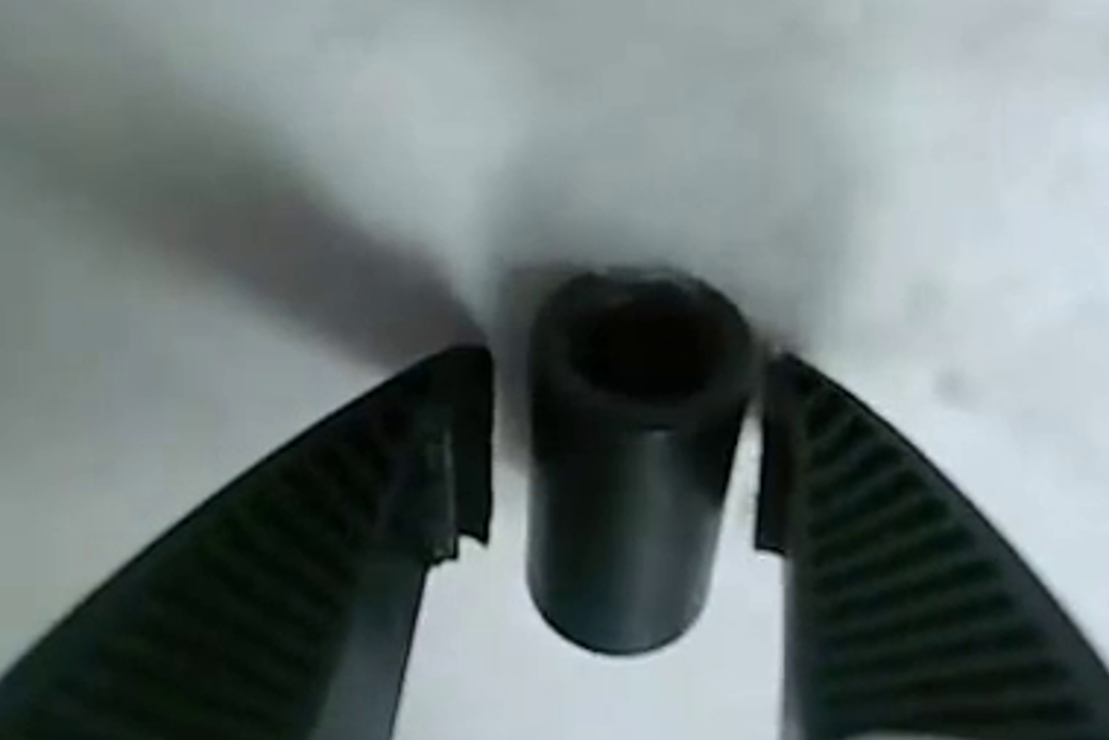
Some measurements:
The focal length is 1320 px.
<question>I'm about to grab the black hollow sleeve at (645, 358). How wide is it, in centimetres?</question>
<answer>About 1.9 centimetres</answer>
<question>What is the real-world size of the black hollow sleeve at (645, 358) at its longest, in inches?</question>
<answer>About 1.6 inches</answer>
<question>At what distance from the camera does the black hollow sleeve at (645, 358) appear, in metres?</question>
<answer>About 0.132 metres</answer>
